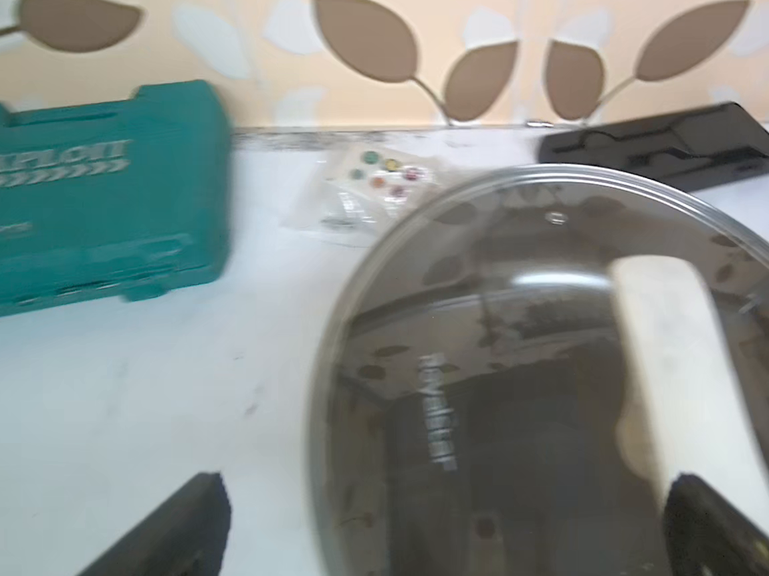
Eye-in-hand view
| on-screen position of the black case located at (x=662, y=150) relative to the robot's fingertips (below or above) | above |
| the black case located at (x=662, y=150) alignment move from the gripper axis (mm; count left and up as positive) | (-217, -38) |
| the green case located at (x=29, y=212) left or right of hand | left |
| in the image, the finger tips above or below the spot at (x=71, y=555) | above |
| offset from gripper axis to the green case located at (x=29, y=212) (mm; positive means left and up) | (300, -38) |
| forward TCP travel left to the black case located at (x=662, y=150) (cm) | 38.3 |
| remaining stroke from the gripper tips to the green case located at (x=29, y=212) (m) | 0.233 |
